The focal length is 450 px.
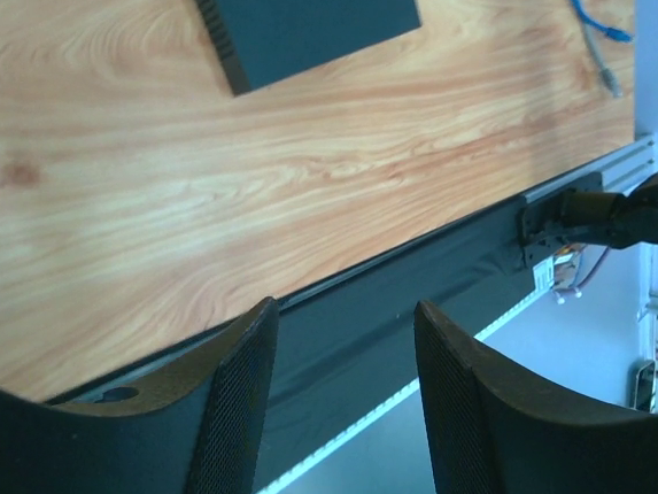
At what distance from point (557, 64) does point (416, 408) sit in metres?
0.415

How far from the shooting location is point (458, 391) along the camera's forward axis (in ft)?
0.295

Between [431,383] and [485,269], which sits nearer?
[431,383]

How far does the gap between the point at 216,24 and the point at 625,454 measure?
273 millimetres

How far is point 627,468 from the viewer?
41mm

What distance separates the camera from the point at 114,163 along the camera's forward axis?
0.247 metres

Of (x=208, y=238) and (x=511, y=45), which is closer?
(x=208, y=238)

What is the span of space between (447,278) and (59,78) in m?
0.340

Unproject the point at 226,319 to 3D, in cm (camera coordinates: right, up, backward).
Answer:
(-6.7, -4.8, -30.0)

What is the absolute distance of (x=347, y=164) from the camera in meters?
0.341

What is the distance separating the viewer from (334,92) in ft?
1.066

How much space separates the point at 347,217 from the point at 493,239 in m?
0.198

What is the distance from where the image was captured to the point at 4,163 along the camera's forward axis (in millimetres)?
219

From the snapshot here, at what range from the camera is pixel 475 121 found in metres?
0.427

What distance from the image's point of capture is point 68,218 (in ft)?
0.779

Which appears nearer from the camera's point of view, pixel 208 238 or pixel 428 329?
pixel 428 329

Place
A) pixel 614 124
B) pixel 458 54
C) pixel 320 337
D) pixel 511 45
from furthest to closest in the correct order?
pixel 614 124 → pixel 511 45 → pixel 458 54 → pixel 320 337

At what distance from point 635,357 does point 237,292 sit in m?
0.804

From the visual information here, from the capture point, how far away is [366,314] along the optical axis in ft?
1.218

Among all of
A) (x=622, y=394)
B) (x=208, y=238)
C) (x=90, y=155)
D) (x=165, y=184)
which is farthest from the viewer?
(x=622, y=394)

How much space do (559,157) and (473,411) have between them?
53.8 cm

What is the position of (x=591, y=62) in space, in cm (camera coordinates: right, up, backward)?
(33.6, 23.6, -55.0)

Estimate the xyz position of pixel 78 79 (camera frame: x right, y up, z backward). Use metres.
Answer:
(-0.128, 0.085, -0.231)
